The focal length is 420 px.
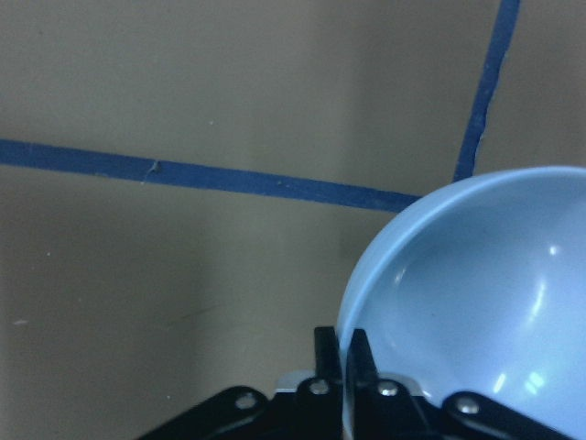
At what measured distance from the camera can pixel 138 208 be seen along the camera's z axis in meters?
0.188

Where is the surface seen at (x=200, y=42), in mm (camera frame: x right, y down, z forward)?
(-38, -73, 173)

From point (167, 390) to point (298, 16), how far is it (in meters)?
0.188

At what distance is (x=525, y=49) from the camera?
19.8cm

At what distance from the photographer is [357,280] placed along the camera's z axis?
0.537 ft

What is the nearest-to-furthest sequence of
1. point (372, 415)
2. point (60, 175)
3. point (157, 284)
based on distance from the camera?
point (372, 415)
point (60, 175)
point (157, 284)

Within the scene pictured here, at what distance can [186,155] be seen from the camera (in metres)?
0.185

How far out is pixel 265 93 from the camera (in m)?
0.183

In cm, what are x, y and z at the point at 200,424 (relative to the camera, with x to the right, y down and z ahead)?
(-2.3, 4.8, 10.1)

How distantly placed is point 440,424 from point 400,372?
0.304ft

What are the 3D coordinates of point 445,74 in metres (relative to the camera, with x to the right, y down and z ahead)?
(0.069, -0.067, 0.195)

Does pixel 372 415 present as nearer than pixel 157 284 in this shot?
Yes

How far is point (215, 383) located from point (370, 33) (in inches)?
7.26

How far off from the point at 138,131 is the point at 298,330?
12.3cm

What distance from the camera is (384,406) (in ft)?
0.333

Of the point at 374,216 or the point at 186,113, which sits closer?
the point at 186,113

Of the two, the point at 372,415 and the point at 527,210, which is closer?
the point at 372,415

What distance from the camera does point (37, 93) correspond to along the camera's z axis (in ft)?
0.551

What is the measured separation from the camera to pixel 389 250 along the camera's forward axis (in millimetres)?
162

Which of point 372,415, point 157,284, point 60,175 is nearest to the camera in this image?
point 372,415

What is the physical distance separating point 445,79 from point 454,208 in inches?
2.44

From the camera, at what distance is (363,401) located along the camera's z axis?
11.1cm

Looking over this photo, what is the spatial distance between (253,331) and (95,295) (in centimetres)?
7.6
